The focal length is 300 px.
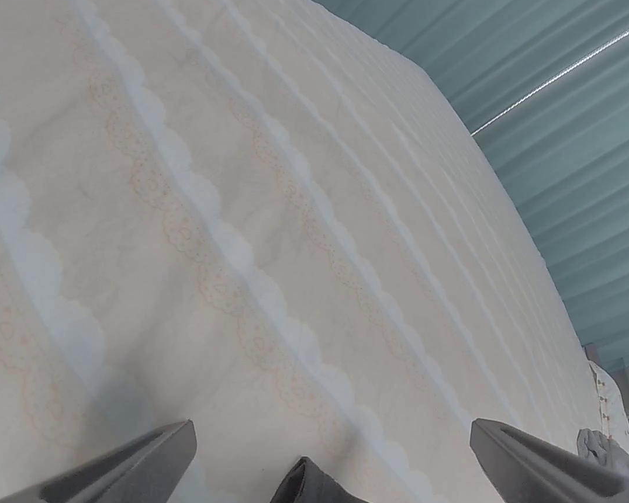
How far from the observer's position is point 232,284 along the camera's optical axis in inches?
5.30

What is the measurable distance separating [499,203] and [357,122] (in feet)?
2.039

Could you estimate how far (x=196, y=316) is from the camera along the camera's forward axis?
0.383 ft

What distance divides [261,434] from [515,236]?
79.3cm

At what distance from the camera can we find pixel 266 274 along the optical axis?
149 mm

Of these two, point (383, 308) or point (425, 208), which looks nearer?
point (383, 308)

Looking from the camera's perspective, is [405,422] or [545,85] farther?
[545,85]

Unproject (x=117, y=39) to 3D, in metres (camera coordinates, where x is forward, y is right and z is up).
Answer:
(0.151, -0.124, 0.135)

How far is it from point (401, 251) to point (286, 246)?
0.118 metres

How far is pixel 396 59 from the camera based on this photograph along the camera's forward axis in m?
0.758

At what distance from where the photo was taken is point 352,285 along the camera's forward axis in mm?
187

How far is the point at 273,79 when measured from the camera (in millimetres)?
244

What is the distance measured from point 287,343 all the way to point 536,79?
1.657 metres

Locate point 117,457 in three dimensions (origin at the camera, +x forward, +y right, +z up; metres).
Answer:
(0.059, -0.051, -0.051)

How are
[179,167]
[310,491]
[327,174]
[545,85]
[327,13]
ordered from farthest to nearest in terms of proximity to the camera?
[545,85] > [327,13] > [327,174] > [179,167] > [310,491]

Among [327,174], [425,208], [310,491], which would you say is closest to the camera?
[310,491]

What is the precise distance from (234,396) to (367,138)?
0.277m

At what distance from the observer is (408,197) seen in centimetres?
30.3

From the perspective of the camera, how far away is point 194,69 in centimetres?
18.4

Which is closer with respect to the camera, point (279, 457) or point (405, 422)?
point (279, 457)

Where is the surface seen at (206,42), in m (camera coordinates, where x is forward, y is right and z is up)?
(0.211, -0.087, 0.167)

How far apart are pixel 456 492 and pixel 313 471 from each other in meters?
0.134

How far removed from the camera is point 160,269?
0.116 m
